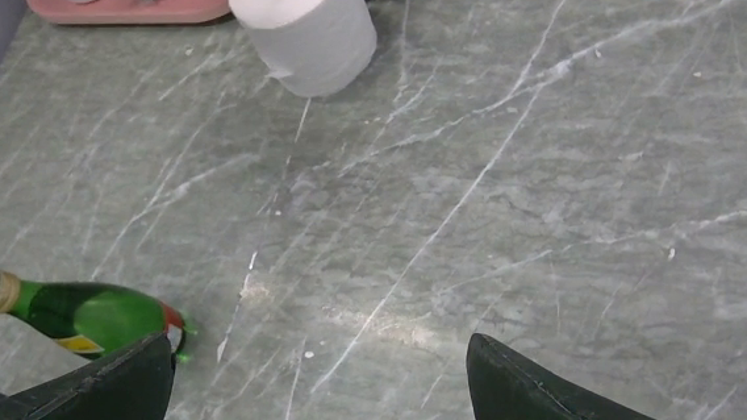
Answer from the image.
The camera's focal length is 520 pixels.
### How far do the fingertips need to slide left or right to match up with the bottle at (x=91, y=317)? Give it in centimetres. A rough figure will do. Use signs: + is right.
-18

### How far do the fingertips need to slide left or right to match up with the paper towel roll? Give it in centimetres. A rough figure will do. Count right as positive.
-2

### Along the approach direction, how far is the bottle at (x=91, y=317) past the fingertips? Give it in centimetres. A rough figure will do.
15

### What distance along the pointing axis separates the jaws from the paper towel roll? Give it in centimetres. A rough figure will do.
36

